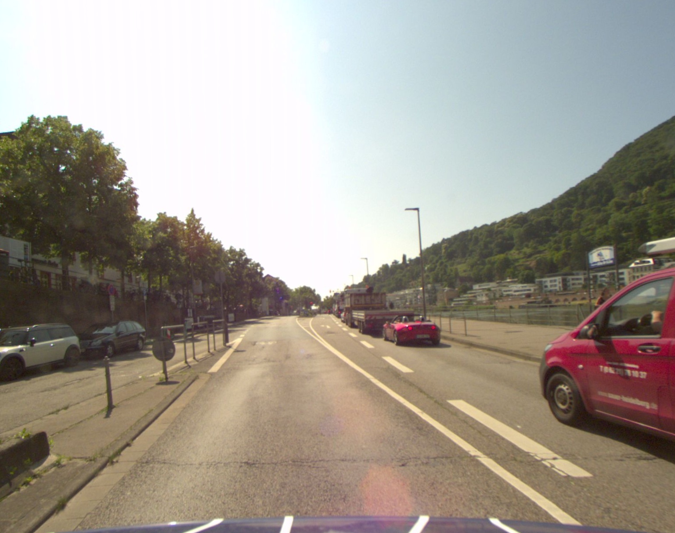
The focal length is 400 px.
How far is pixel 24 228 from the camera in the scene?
899 inches

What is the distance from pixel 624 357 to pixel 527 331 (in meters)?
15.8

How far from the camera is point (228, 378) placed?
385 inches

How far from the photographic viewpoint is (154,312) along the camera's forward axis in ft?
84.0

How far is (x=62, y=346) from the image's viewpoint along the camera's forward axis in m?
11.9

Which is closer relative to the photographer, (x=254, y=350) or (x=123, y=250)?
(x=254, y=350)

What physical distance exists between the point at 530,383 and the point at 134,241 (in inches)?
847

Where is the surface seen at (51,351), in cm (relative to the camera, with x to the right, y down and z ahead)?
(-895, 259, 1122)

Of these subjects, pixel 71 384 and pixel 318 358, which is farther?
pixel 318 358

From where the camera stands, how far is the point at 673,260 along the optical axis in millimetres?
4238

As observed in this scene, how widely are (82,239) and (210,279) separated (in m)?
17.4

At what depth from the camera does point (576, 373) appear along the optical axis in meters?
4.98

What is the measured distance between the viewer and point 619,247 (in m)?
16.3

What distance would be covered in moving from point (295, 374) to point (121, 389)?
4339 millimetres

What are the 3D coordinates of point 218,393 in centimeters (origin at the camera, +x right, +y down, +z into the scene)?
(-256, 268, 798)

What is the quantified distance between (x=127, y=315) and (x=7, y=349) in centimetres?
1202

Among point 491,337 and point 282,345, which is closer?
point 491,337

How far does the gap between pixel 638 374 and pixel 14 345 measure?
591 inches

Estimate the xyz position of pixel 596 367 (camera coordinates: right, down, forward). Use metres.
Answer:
(2.79, 1.13, 4.68)

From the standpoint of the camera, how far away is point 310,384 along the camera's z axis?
8764mm

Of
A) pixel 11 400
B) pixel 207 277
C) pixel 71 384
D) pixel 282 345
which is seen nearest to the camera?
pixel 11 400

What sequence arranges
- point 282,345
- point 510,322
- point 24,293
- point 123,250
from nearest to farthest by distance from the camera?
point 24,293
point 282,345
point 123,250
point 510,322

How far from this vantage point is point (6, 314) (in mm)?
13061
